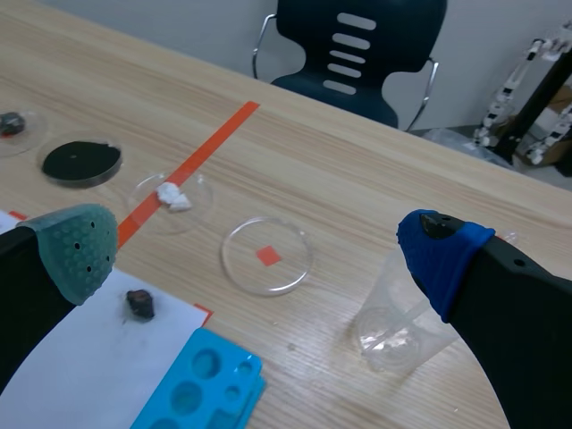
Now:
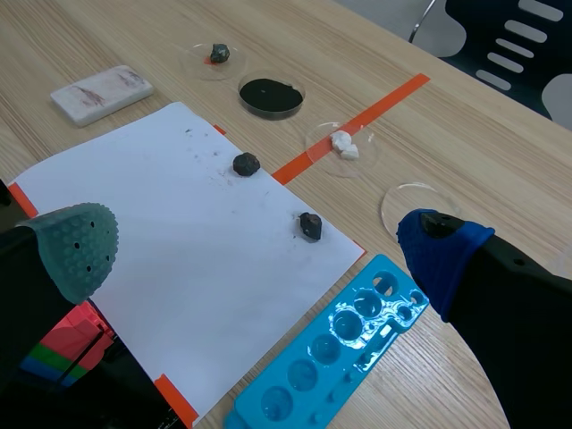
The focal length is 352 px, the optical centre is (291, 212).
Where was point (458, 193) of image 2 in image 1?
[302, 217]
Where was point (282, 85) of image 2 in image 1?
[96, 144]
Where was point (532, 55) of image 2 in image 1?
[363, 61]
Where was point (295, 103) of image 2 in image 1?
[112, 162]
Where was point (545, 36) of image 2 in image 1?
[368, 43]
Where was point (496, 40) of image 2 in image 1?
[330, 52]
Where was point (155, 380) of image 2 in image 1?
out of view
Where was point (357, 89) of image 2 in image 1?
[183, 132]
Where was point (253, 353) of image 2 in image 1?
out of view
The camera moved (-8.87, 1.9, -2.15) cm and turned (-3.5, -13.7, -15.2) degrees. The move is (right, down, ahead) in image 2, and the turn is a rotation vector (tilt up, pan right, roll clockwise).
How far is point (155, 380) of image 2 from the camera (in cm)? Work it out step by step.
In image 1: out of view, so can't triangulate
Depth ~ 26.7 cm
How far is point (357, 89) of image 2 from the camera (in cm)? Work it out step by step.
In image 1: (183, 132)
Lens distortion: small
With the camera's turn undone = (183, 132) rotated by (3.5, 13.7, 15.2) degrees = (295, 98)
Parallax in x = 295 - 357 = -62 px
Pixels from centre = 295 - 291 = 4 px
Depth = (focal length * move right - pixels from centre * move ahead) / parallax = (352 * (-8.87) - 4 * (-2.15)) / (-62) = (-3122.24 - (-8.6)) / (-62) = -3113.64 / (-62) = 50.2 cm
